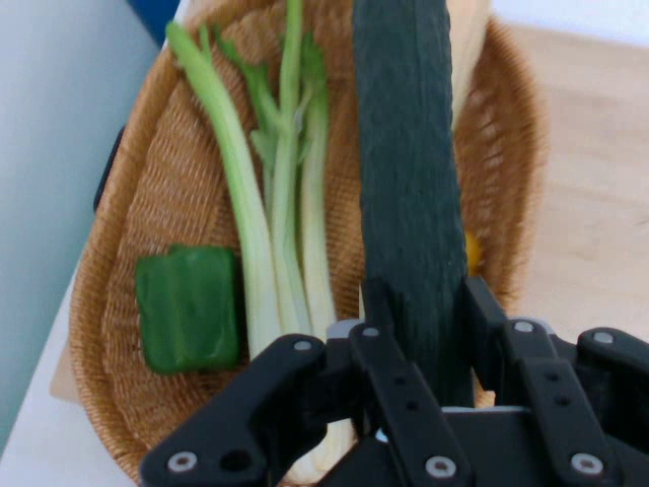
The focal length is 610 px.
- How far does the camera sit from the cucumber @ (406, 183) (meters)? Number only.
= 0.191
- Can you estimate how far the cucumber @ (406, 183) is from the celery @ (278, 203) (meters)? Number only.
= 0.210
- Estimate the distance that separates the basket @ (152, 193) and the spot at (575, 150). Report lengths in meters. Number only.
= 0.297
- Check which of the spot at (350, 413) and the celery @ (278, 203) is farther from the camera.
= celery @ (278, 203)
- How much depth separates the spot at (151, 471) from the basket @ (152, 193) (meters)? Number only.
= 0.325
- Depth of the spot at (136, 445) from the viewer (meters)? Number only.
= 0.367
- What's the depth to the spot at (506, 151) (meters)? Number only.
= 0.404
